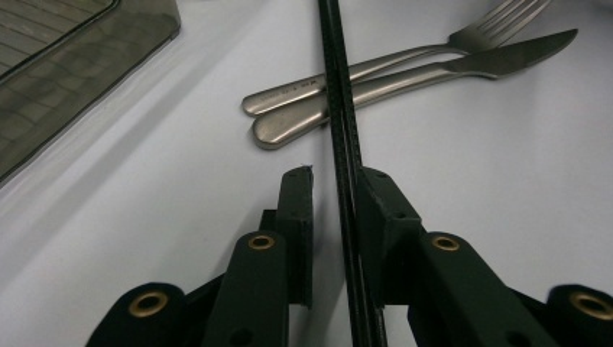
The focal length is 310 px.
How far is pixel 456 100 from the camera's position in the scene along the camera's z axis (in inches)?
6.45

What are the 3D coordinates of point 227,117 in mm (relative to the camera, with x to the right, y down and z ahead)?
(-36, -26, 144)

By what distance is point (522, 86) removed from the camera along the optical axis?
0.174 m

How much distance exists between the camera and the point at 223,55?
0.167m

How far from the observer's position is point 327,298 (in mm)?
102

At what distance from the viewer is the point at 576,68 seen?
186 mm

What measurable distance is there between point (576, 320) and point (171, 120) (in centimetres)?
14.6

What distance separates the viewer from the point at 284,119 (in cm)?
14.1

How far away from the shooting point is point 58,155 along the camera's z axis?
12.6 centimetres

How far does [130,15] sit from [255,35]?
0.064 meters

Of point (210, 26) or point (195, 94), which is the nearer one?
point (195, 94)

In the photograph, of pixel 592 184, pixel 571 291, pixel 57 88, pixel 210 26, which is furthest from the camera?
pixel 210 26

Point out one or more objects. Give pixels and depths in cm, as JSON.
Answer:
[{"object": "steel fork", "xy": [375, 68], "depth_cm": 16.6}, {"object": "table knife", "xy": [434, 80], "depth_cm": 16.6}]

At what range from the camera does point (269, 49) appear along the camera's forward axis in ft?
0.566

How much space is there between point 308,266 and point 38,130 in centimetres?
12.0

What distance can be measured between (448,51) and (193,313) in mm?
189

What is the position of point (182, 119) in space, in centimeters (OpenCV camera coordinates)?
(-5.6, -2.5, 14.2)

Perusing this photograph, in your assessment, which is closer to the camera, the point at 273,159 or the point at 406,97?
the point at 273,159
